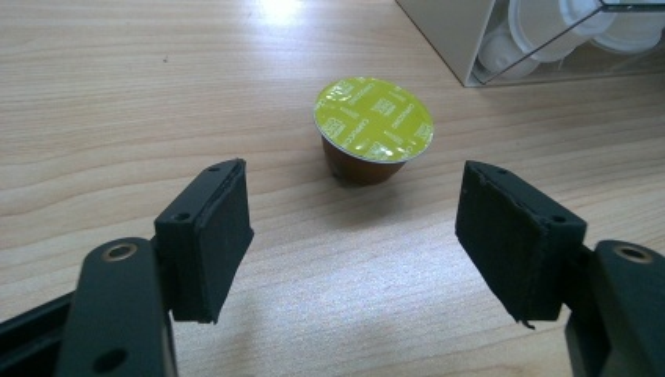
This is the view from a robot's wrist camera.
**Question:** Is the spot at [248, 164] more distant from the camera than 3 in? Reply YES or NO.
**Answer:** YES.

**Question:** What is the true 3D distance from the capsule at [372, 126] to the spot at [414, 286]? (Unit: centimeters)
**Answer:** 7.0 cm.

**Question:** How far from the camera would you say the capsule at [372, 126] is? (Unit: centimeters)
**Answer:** 14.5 cm.

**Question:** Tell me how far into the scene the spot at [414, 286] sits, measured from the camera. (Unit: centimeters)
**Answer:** 14.4 cm.

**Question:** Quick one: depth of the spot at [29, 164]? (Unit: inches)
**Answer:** 6.0 in.

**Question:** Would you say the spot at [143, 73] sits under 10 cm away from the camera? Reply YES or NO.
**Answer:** NO.

